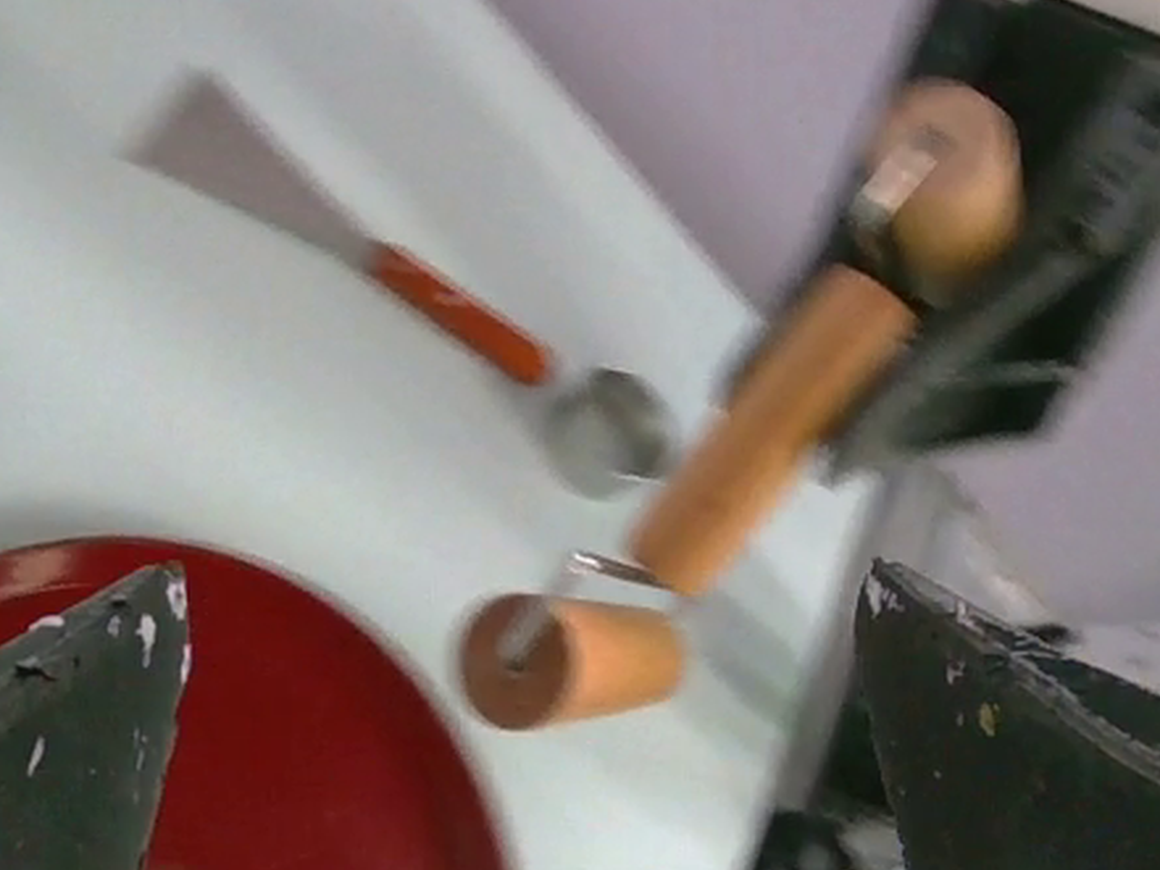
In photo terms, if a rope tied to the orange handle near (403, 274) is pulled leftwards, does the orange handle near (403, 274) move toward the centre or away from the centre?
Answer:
away from the centre
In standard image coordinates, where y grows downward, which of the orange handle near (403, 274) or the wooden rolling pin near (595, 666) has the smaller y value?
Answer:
the orange handle
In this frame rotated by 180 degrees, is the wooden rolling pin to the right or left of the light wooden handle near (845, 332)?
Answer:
right
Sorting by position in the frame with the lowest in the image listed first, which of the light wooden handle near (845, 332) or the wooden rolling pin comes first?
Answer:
the wooden rolling pin
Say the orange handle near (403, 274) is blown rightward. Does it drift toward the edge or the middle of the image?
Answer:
the middle
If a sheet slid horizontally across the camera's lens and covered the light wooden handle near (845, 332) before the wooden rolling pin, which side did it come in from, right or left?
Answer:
right
